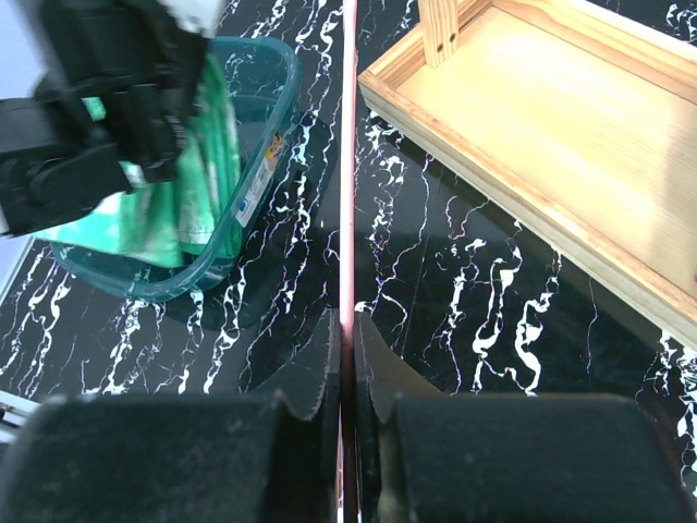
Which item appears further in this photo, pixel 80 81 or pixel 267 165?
pixel 267 165

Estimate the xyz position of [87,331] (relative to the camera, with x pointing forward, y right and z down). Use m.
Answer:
(0.554, -0.348, 0.086)

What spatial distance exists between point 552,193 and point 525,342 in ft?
0.54

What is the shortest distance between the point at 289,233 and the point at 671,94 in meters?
0.46

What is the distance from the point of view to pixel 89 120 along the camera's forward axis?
268 mm

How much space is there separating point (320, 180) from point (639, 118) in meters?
0.37

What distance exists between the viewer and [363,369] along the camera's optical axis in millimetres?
96

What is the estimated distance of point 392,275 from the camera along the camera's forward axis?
1.556ft

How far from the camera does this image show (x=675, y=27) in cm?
49.8

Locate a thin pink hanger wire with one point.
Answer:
(350,163)

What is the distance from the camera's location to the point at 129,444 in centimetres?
3.1

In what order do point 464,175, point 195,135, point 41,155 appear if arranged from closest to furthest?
point 41,155 < point 195,135 < point 464,175

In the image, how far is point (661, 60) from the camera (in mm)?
447

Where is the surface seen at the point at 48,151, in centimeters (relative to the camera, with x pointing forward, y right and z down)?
(25.0, -18.0, -6.8)

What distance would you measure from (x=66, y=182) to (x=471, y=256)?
1.199 ft

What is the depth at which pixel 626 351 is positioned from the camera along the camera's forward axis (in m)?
0.39

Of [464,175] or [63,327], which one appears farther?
[63,327]

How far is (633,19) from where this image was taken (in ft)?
1.70
